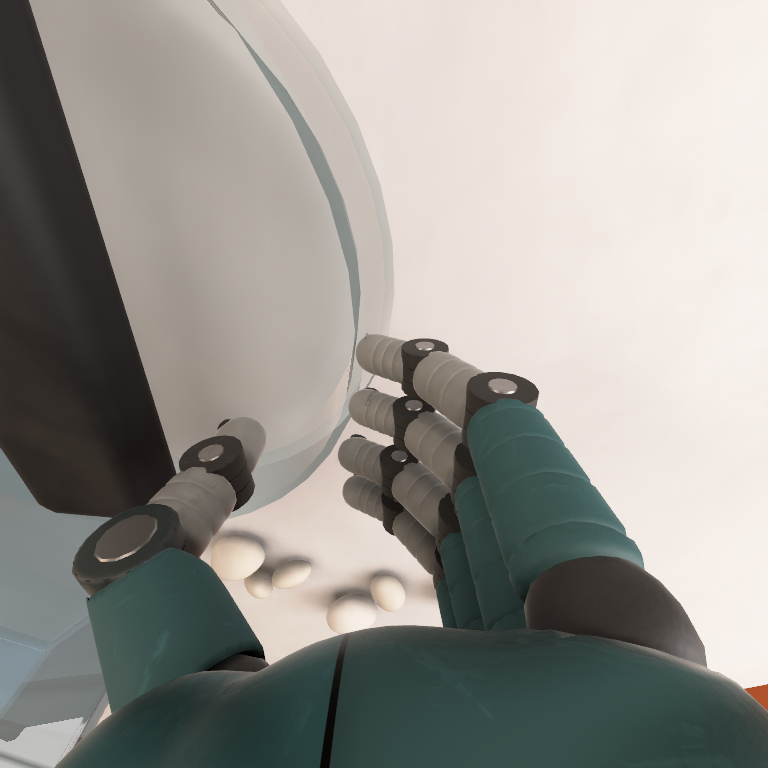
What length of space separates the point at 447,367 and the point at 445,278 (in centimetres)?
8.9

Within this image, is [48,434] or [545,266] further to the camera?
[545,266]

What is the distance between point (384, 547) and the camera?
29.0cm

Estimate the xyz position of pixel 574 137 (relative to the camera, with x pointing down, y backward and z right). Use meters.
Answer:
(-0.104, -0.135, 0.080)

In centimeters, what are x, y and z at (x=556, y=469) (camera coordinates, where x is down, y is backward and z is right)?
(1.5, -5.6, 3.0)

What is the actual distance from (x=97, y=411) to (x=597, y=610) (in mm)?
141

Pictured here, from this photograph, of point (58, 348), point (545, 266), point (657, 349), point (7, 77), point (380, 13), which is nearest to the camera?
point (7, 77)

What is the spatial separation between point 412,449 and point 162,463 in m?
0.110

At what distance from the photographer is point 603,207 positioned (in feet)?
0.485

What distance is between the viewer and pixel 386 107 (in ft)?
0.429

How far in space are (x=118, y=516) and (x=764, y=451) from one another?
364 millimetres

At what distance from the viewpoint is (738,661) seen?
0.401 metres

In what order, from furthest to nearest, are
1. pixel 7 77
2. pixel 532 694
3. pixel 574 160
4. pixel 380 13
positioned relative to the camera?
pixel 574 160, pixel 380 13, pixel 7 77, pixel 532 694

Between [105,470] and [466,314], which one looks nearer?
[105,470]

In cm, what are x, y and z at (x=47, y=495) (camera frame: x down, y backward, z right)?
(4.4, -12.7, -13.4)

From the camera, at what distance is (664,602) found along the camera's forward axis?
1.46 inches

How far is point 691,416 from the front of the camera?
20.8 centimetres

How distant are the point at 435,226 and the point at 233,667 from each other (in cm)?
16.8

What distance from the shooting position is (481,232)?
0.154m

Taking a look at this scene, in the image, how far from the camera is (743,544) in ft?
0.909

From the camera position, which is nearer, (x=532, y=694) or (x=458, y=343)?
(x=532, y=694)

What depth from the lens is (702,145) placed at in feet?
0.444

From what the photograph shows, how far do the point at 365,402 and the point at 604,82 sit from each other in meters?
0.157
